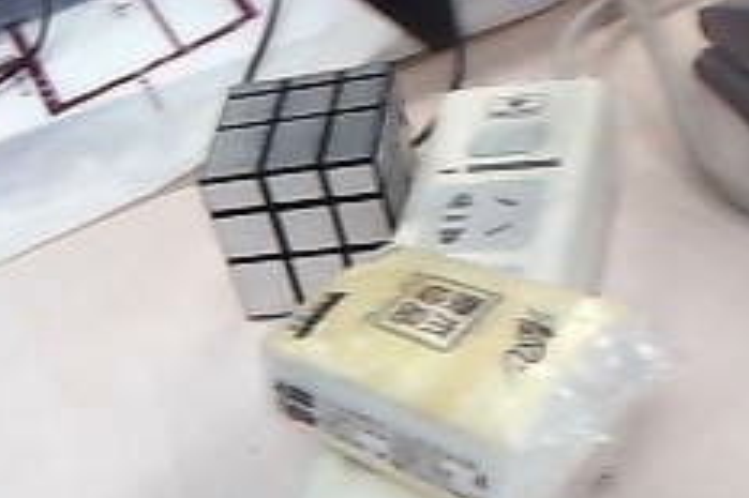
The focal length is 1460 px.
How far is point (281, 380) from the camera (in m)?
0.37
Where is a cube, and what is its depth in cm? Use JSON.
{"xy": [303, 175], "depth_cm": 44.3}
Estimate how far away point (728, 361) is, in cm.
40.9
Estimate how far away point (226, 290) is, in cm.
50.2
